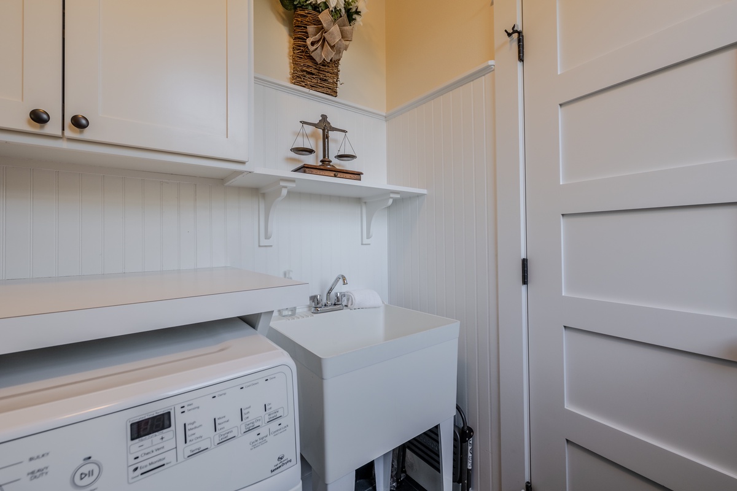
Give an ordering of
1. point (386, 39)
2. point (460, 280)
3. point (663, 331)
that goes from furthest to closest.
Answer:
1. point (386, 39)
2. point (460, 280)
3. point (663, 331)

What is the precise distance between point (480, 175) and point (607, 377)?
33.3 inches

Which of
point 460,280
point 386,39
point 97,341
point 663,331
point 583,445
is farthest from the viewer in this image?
point 386,39

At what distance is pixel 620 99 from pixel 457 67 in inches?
29.5

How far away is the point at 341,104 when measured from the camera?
167 cm

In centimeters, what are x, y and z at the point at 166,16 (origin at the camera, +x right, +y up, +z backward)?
(-55, 62, -84)

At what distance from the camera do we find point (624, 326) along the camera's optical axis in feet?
3.10

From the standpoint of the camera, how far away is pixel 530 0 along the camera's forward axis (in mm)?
1152

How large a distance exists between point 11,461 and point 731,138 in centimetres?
153

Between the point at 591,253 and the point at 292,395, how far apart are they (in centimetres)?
100

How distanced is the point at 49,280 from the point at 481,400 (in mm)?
1583

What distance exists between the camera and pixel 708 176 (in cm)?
80

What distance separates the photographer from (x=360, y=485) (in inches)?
58.6

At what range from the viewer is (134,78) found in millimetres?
806

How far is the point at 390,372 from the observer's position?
1044mm

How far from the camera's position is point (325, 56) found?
1.46 meters

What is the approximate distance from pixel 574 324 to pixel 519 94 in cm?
86

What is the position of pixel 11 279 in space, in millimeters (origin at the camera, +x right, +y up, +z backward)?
(-1059, -101, -927)

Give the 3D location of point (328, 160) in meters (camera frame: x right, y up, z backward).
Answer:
(-0.18, 0.38, -1.41)

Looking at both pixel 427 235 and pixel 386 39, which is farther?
pixel 386 39

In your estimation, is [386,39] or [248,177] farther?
[386,39]

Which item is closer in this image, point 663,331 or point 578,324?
point 663,331

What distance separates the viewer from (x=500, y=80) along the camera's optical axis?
4.05ft
